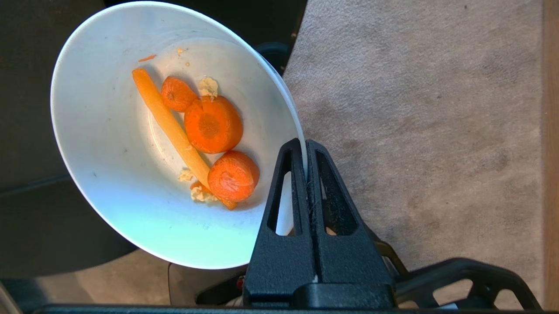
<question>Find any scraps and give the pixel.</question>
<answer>(209, 127)</answer>
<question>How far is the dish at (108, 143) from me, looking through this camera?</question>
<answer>14.9 centimeters.</answer>
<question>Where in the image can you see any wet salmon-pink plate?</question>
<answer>No wet salmon-pink plate in this image.</answer>
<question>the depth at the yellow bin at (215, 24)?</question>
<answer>Not found.</answer>
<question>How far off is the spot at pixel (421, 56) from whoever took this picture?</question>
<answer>64.1 centimeters.</answer>
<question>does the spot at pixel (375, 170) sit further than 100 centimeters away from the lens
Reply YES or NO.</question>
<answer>NO.</answer>
